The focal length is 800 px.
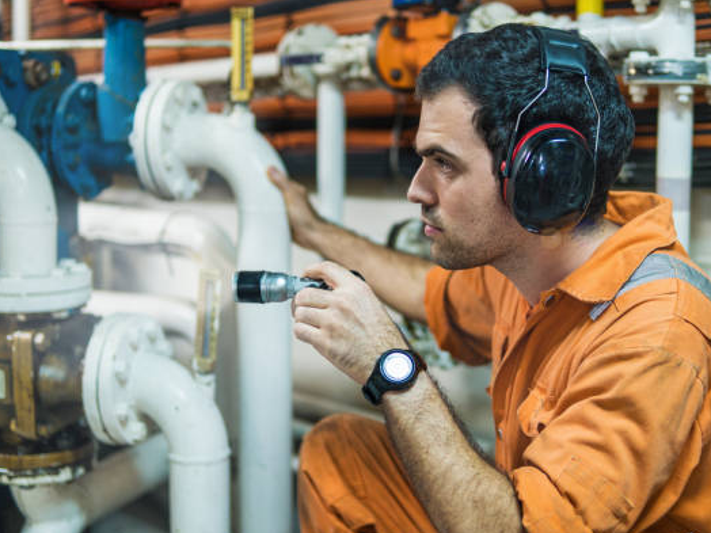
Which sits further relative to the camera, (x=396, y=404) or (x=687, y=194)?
(x=687, y=194)

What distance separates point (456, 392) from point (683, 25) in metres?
0.91

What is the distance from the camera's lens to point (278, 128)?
2055 mm

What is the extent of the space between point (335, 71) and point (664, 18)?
0.65 meters

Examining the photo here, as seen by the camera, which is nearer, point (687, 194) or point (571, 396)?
point (571, 396)

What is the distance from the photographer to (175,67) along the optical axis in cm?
206

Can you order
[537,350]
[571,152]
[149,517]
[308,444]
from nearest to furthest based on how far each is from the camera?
[571,152]
[537,350]
[308,444]
[149,517]

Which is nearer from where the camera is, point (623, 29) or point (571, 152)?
point (571, 152)

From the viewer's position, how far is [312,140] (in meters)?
1.97

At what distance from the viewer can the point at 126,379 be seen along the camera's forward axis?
1.26m

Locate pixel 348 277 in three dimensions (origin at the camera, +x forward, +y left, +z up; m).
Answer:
(1.00, 0.01, -0.01)

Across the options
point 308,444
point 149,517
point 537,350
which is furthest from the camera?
point 149,517

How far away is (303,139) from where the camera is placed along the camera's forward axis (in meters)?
1.99

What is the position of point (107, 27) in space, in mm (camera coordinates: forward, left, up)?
(1390, 430, 415)

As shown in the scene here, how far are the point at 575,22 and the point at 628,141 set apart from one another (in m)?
0.37

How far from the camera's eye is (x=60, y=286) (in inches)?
48.5

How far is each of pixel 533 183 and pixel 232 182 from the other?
2.22 feet

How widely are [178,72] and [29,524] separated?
1138 millimetres

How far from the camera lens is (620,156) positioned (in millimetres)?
1048

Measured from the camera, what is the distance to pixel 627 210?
1177 millimetres

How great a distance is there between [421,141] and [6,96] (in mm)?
733

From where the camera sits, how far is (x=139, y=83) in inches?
56.2

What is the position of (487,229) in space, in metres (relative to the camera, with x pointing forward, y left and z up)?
(1.04, -0.17, 0.05)
